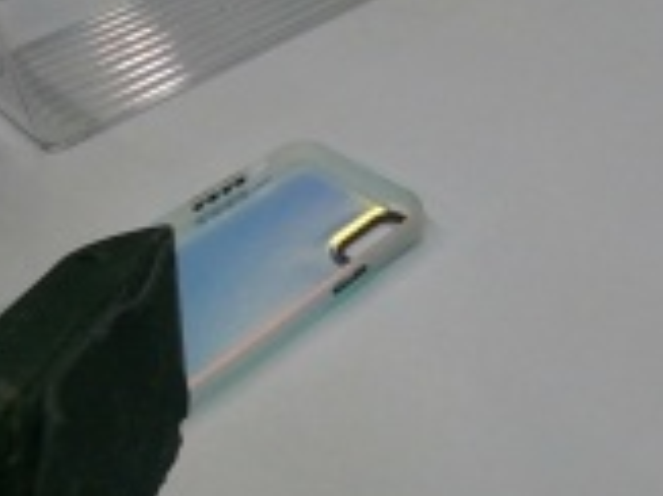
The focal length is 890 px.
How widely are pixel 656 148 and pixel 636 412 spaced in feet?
0.433

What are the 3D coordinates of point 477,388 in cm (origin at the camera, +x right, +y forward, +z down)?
(4.5, 26.5, 4.2)

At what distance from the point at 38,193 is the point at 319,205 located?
112 mm

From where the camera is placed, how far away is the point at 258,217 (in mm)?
334

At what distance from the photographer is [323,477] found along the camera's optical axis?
0.249m

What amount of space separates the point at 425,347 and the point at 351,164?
0.099 metres

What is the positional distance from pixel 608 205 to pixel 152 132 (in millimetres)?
191

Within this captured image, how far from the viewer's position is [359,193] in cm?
33.8

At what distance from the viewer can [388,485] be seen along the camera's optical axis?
0.800ft

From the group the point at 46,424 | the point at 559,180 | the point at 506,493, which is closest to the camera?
the point at 46,424

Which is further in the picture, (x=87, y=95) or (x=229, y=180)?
(x=87, y=95)

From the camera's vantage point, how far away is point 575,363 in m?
0.267

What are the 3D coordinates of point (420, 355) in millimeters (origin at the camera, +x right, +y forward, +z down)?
(29, 276, 34)

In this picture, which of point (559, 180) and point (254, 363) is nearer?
point (254, 363)

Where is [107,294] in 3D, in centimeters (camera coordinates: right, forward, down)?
(-2.0, 8.1, 0.4)

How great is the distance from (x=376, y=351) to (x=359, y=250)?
1.85 inches

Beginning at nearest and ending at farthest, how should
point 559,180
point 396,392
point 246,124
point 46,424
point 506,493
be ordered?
1. point 46,424
2. point 506,493
3. point 396,392
4. point 559,180
5. point 246,124

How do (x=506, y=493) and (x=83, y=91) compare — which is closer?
(x=506, y=493)

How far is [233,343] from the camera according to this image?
28.9 centimetres

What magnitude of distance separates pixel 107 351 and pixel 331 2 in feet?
1.318

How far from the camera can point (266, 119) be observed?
15.07 inches

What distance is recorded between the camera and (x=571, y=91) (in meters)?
0.377

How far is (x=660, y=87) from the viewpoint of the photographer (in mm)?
373
